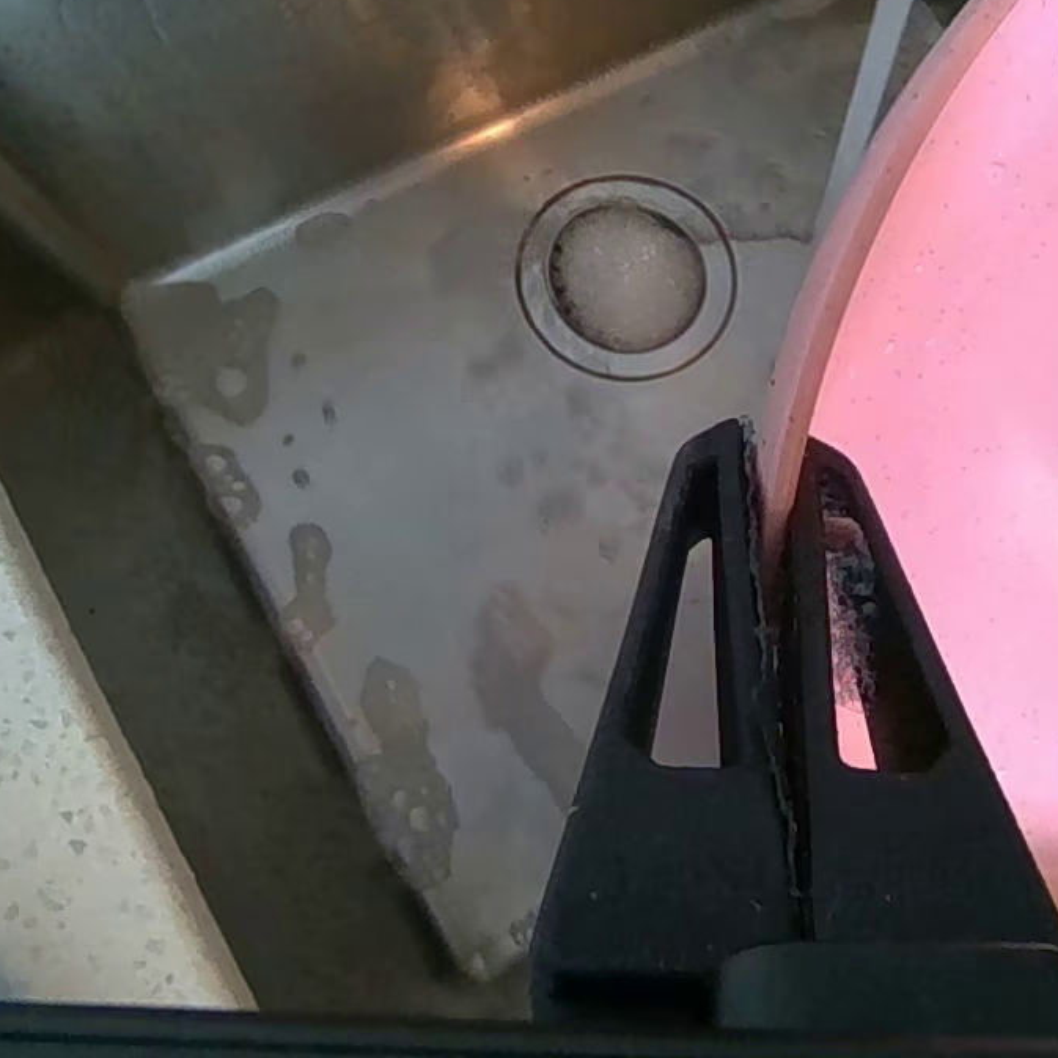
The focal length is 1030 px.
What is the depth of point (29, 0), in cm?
36.2
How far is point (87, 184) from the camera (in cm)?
44.2
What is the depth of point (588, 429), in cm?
52.7
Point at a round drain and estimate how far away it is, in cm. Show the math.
Location: (624, 258)
Edges: (517, 278), (734, 278)
Size in the image = 734 - 517 = 217 px
Physical size: about 11.7 cm
Depth = focal length * physical size / size in the image = 1030 * 11.7 / 217 = 55.5 cm
